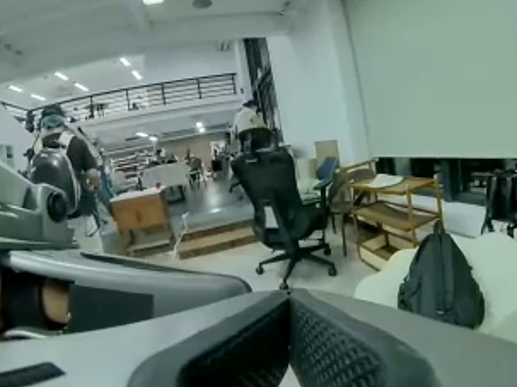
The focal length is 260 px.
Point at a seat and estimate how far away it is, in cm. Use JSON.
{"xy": [265, 174], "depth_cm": 167.0}
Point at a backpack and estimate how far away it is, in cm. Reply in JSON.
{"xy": [439, 290], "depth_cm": 84.0}
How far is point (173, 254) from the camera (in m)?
2.596
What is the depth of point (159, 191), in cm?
271.6
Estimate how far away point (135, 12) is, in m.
2.289
